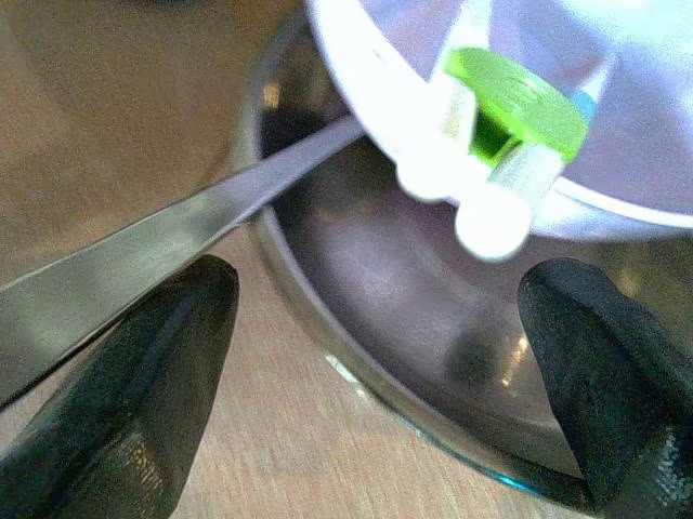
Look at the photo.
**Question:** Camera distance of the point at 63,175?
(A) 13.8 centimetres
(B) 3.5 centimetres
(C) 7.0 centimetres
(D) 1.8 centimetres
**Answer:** A

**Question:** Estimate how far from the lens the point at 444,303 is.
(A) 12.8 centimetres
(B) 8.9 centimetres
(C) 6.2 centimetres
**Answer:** A

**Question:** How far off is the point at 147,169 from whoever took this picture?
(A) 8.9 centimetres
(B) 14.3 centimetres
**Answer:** B

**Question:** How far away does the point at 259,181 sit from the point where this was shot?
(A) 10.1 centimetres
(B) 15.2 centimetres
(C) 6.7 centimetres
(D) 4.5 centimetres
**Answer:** A

